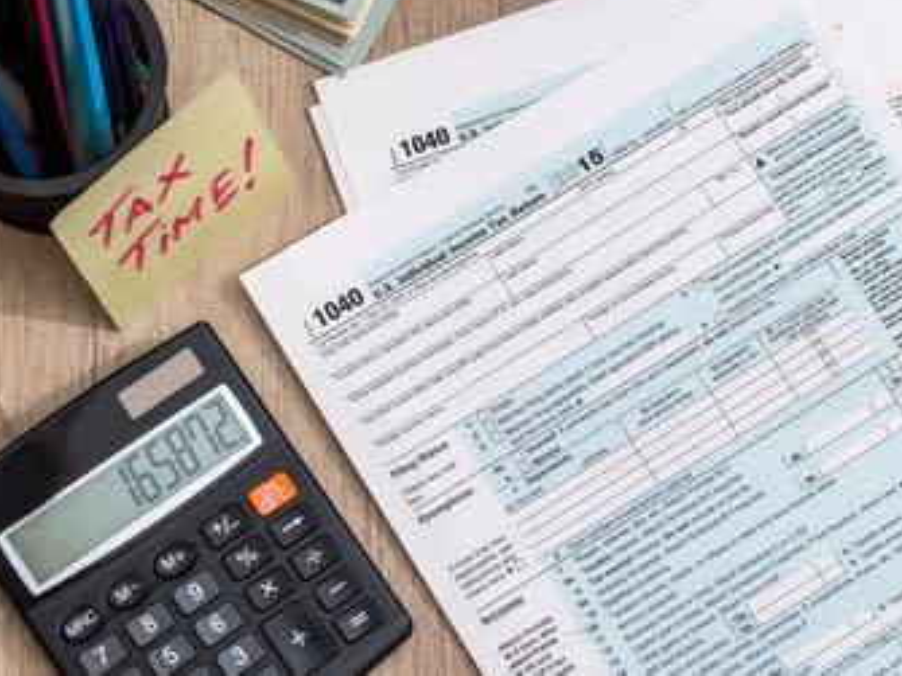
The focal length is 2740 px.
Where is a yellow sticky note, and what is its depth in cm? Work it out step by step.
Pixel: (173, 200)
Edge pixels: (87, 281), (259, 117)
Size in the image = √((259 - 87)² + (281 - 117)²) = 238 px
Physical size ≈ 7.3 cm
Distance = focal length × physical size / size in the image = 2740 × 7.3 / 238 = 84.0 cm
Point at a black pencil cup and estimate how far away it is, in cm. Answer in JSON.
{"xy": [68, 187], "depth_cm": 81.4}
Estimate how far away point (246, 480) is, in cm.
85.5
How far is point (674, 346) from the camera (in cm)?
88.4
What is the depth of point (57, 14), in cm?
77.5
